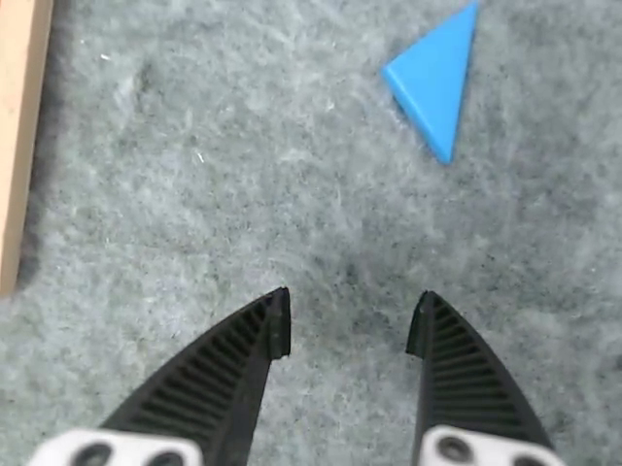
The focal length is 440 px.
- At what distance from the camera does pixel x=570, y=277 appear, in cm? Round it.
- Estimated at 14 centimetres.
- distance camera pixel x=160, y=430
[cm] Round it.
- Roughly 8 centimetres from the viewpoint.
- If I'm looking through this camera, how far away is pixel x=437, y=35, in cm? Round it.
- Somewhere near 13 centimetres.
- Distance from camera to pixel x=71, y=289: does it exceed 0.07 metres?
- Yes.
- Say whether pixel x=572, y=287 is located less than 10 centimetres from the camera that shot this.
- No.
